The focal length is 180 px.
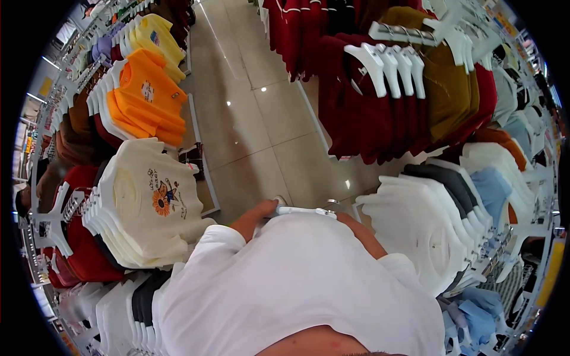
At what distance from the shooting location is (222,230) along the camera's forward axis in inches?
15.06

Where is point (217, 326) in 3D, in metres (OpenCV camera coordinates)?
(-0.084, 0.156, 0.144)

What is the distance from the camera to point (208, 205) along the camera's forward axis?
1.25m

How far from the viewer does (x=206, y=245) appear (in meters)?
0.35

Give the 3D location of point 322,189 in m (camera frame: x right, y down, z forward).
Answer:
(0.229, 0.027, 1.410)

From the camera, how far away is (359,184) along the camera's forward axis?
4.425 ft

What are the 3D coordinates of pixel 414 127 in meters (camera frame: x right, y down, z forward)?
(0.350, -0.167, 0.420)

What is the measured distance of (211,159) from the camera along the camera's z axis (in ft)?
4.36

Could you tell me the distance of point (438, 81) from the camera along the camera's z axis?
1.070ft

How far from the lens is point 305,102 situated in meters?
1.35

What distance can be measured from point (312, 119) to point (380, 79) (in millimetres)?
1067

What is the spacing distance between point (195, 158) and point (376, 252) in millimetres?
1363

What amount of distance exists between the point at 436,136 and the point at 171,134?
45.38 inches

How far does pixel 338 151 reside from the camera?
2.612ft

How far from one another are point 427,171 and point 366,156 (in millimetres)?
214

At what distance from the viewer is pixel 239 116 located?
1.41m

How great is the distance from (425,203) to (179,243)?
2.493 ft
